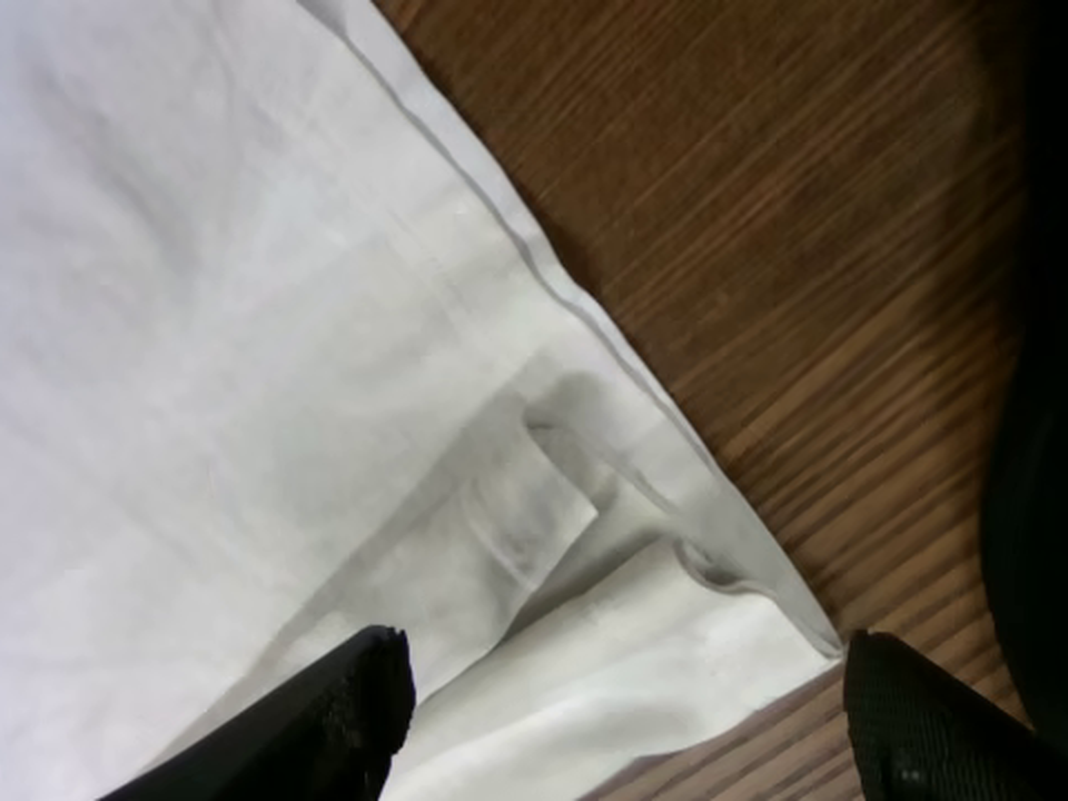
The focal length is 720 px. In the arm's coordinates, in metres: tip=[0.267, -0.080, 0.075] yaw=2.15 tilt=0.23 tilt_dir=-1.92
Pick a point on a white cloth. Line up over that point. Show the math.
White cloth: at (301, 423)
Spot straight below the gripper: (677, 458)
Error right in the image ≈ -0.100 m
Error up in the image ≈ 0.004 m
Image right, in the arm's axes = (cos(yaw), sin(yaw)) = (cos(2.15), sin(2.15)) = (-0.547, 0.837)
Image up, in the arm's axes = (-sin(yaw), cos(yaw)) = (-0.837, -0.547)
Move = error right × image right + error up × image up = -0.100 × (-0.547, 0.837) + 0.004 × (-0.837, -0.547) = (0.051, -0.086) m
New position = tip + move = (0.267, -0.080) + (0.051, -0.086) = (0.318, -0.166) m
Length of the move = √(0.051² + (-0.086)²) = 0.100 m
Lined up already (within 0.02 m)? 0.100 ≥ 0.02, so no
